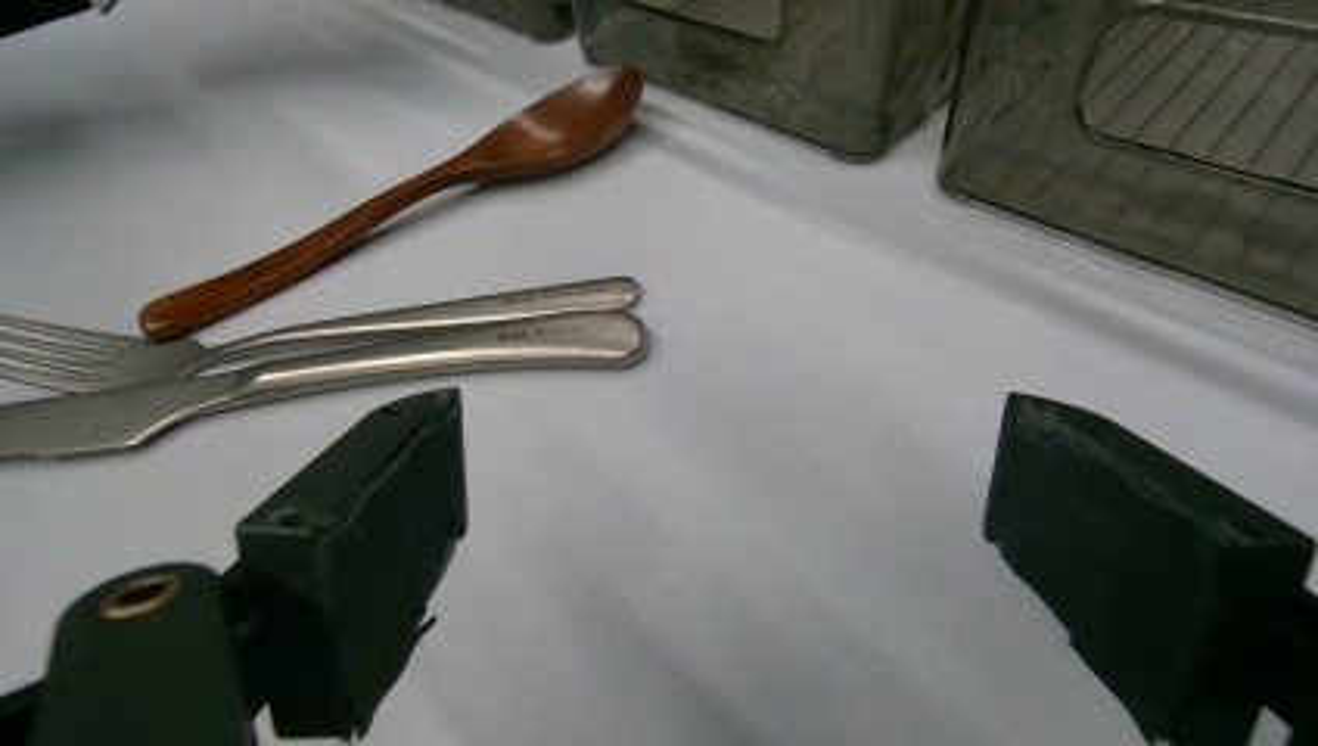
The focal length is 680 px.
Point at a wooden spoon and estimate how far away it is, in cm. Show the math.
Position in the image: (570, 125)
Endpoints: (151, 335), (638, 91)
Apparent size = √((638 − 151)² + (335 − 91)²) = 545 px
True size ≈ 17.4 cm
Distance from the camera = focal length × true size ÷ apparent size = 680 × 17.4 ÷ 545 = 21.7 cm
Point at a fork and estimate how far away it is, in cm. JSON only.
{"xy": [60, 359], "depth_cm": 20.2}
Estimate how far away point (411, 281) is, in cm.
21.3
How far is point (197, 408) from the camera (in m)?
0.184
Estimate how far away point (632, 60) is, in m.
0.268
